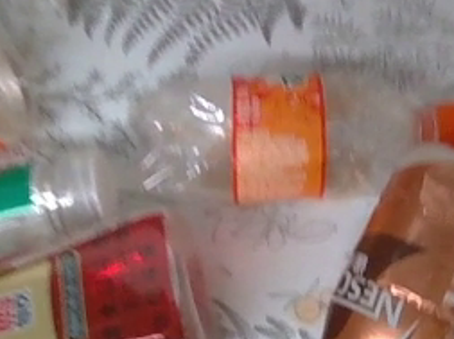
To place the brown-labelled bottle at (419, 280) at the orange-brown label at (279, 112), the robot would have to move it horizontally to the left in the image.
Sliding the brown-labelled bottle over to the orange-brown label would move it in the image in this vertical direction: up.
